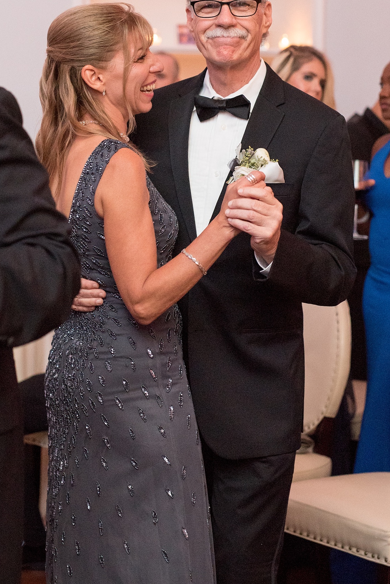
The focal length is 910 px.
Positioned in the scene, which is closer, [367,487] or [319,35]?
[367,487]

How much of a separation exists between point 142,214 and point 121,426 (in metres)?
0.43

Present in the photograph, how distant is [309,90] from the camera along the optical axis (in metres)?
3.77

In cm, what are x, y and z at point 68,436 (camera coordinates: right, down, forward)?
(-27, 31, 198)

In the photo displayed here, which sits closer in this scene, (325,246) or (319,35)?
(325,246)

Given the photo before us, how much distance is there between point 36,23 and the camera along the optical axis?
4236mm

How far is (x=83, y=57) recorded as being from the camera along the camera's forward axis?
198cm

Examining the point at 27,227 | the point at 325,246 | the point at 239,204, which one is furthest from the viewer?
the point at 325,246

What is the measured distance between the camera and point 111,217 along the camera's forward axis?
1850 mm

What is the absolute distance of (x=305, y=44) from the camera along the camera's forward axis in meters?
4.78

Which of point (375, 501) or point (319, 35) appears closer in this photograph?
point (375, 501)

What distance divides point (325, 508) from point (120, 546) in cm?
97

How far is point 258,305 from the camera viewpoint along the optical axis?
212 centimetres

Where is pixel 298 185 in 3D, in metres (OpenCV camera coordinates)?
(0.24, -0.24, 2.09)

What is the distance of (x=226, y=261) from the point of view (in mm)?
2117

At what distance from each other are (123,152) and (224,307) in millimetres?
447

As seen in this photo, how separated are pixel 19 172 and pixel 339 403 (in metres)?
2.17

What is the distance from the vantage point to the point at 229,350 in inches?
83.2

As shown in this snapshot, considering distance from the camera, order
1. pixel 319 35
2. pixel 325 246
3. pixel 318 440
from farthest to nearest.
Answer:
pixel 319 35, pixel 318 440, pixel 325 246

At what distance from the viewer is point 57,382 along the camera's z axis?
6.59 ft

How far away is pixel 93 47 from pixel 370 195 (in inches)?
75.6

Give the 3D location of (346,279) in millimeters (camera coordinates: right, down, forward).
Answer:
(344, -29, 2086)

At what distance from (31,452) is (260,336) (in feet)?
5.75
